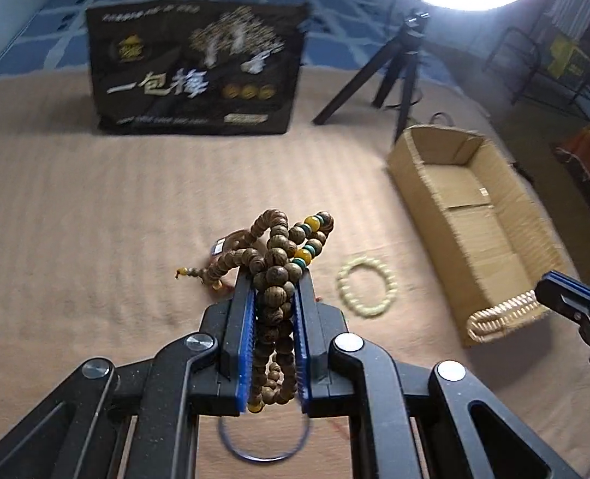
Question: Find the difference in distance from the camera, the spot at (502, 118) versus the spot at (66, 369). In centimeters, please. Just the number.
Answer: 117.0

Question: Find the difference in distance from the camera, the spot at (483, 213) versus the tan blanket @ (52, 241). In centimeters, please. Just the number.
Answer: 16.4

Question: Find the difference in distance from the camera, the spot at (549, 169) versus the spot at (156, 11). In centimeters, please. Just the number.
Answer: 101.1

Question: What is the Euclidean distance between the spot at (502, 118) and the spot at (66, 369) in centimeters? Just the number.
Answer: 183.3

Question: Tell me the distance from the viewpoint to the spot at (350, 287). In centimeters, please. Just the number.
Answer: 31.9

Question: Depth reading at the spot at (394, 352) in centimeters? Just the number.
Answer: 29.3

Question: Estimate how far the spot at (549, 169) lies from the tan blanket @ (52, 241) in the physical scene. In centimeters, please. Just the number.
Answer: 180.0

